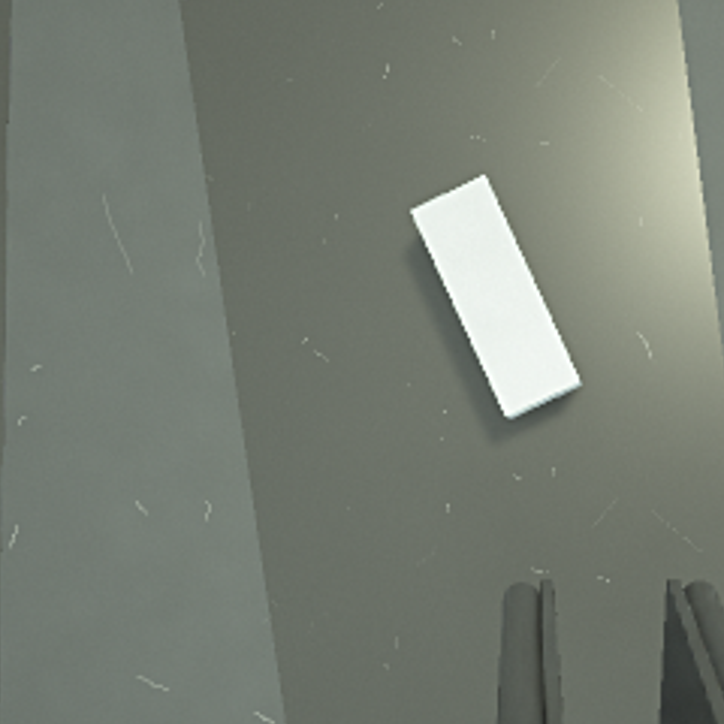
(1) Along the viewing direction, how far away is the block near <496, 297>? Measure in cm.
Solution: Roughly 33.2 centimetres.
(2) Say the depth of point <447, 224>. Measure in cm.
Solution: Roughly 33.9 centimetres.
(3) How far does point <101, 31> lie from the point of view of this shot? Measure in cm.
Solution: That's 41.6 centimetres.
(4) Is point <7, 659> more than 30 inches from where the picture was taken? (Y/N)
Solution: N.
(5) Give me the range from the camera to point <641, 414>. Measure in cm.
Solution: It's about 33.9 centimetres away.
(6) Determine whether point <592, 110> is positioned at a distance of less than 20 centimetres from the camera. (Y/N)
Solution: N.
